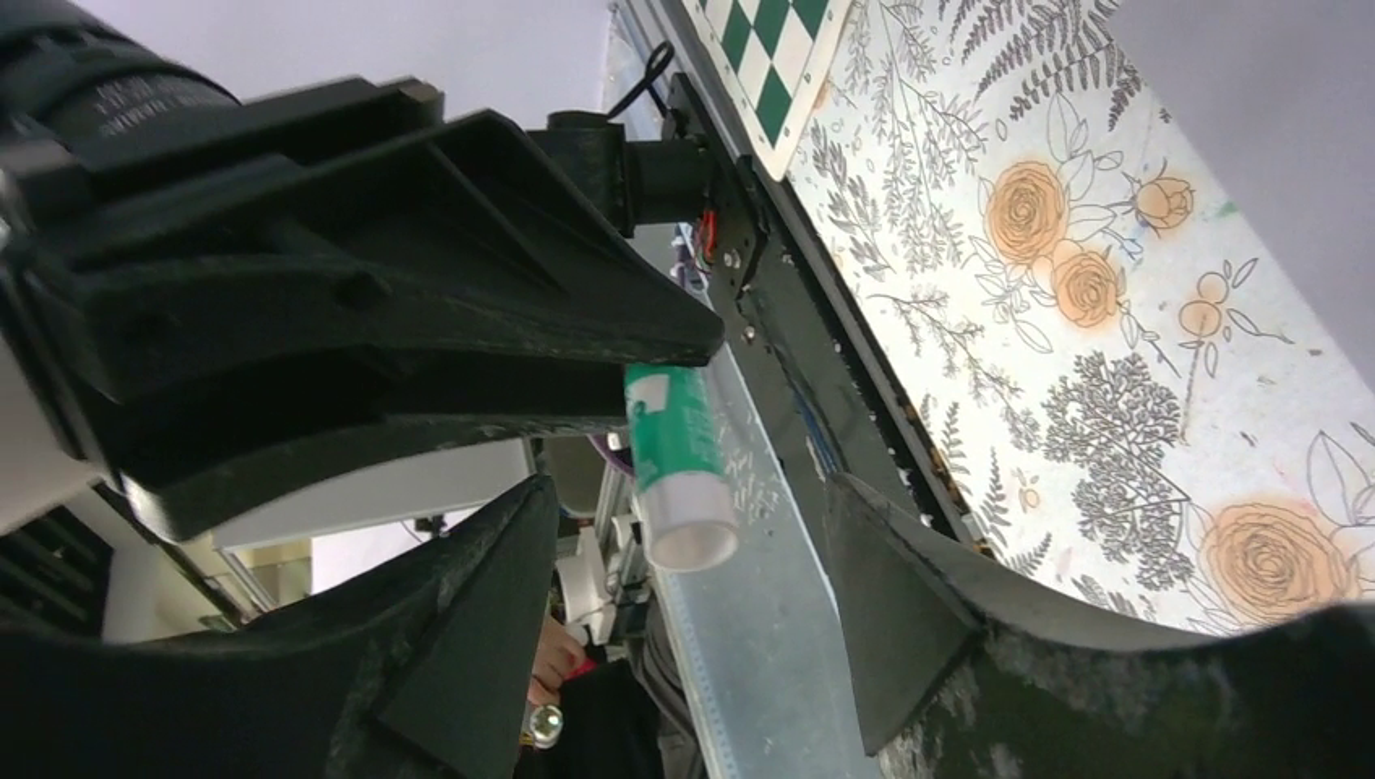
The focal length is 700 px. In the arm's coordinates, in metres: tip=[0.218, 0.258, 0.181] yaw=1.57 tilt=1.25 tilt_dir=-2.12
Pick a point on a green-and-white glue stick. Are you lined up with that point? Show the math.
Green-and-white glue stick: pixel (680, 482)
Going straight down, the gripper lands at: (690, 483)
Offset right in the picture ≈ 0.003 m
Offset up in the picture ≈ 0.003 m
Picture right, in the arm's axes = (cos(yaw), sin(yaw)) = (cos(1.57), sin(1.57)) = (0.001, 1.000)
Picture up, in the arm's axes = (-sin(yaw), cos(yaw)) = (-1.000, 0.001)
Move = offset right · picture right + offset up · picture up = 0.003 · (0.001, 1.000) + 0.003 · (-1.000, 0.001) = (-0.003, 0.003) m
Target = tip + move = (0.218, 0.258) + (-0.003, 0.003) = (0.215, 0.261) m
Length of the move = √((-0.003)² + 0.003²) = 0.004 m
Lined up (within 0.02 m)? 0.004 < 0.02, so yes
